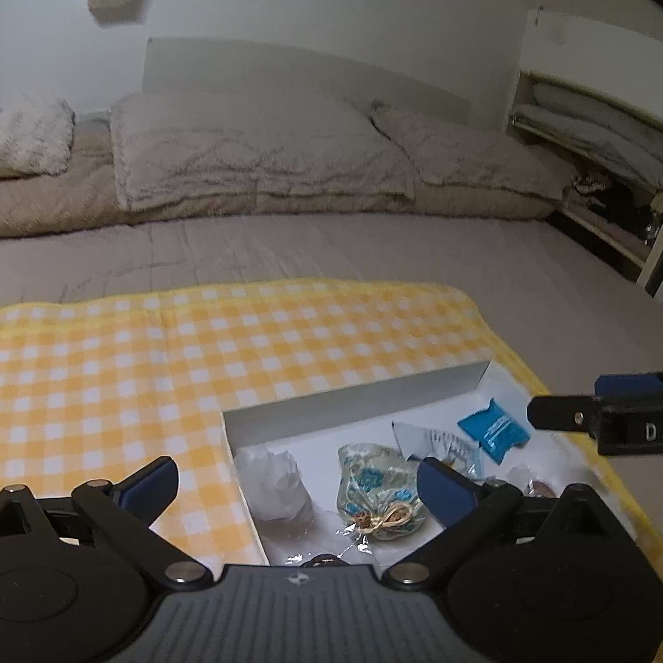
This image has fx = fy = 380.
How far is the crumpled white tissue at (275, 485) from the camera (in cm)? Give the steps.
Physical span ≈ 3.9 cm
Endpoints: (245, 498), (300, 476)
Apparent span = √((300 − 245)² + (498 − 476)²) = 59 px
Distance = focal length × physical span / apparent span = 380 × 3.9 / 59 = 25.1 cm
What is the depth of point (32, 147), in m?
0.527
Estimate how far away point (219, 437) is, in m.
0.337
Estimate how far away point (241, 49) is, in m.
0.779
